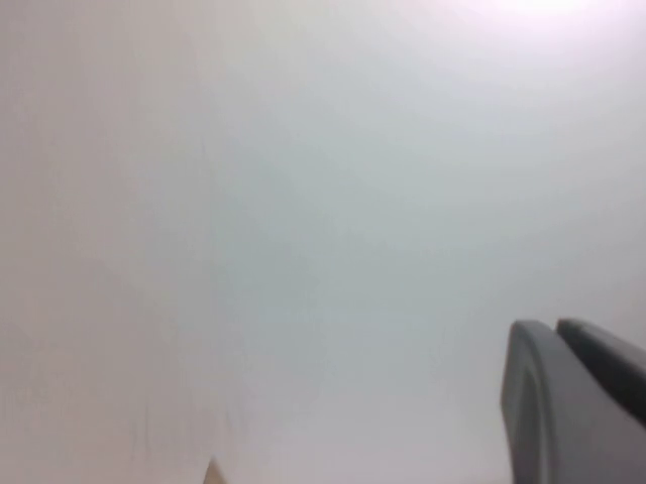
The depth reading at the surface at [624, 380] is 93 millimeters.
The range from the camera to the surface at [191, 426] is 767 millimeters.
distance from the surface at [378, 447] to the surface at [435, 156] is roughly 380 millimeters
